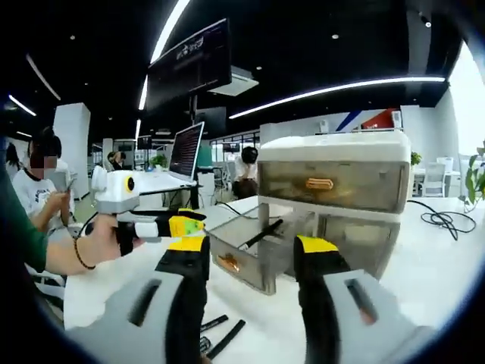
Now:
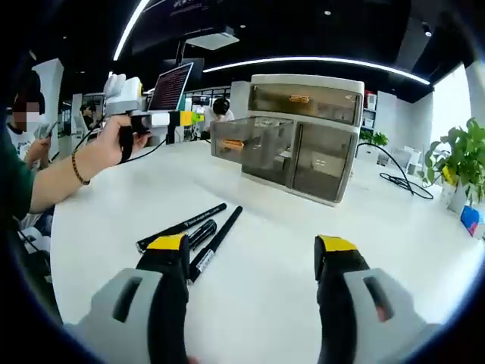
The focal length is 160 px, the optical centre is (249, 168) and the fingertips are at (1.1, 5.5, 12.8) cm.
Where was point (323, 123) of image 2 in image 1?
[352, 214]
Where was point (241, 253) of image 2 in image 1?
out of view
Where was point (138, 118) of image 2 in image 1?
[123, 224]
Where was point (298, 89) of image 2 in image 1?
[317, 167]
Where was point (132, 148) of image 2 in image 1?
[133, 243]
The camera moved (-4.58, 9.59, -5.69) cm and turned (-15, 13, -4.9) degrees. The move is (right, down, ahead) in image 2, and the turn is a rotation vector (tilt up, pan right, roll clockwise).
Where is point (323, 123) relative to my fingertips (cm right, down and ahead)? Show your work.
In image 1: (352, 214)
Lens distortion: too large to triangulate
Depth ≈ 24.6 cm
Right of the camera ≈ 12.6 cm
Down from the camera ≈ -7.8 cm
From the fingertips = (right, down, depth) − fingertips = (12.6, -7.8, 24.6) − (1.1, 5.5, 12.8) = (11.5, -13.3, 11.8) cm
Would closing now pinch that exact spot? no
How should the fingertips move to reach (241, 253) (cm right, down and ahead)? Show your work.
In image 1: out of view, so can't triangulate
Depth ≈ 15.3 cm
Right of the camera ≈ -0.9 cm
Down from the camera ≈ 9.0 cm
From the fingertips = (right, down, depth) − fingertips = (-0.9, 9.0, 15.3) − (1.1, 5.5, 12.8) = (-2.0, 3.5, 2.5) cm
Would closing now pinch that exact spot? no
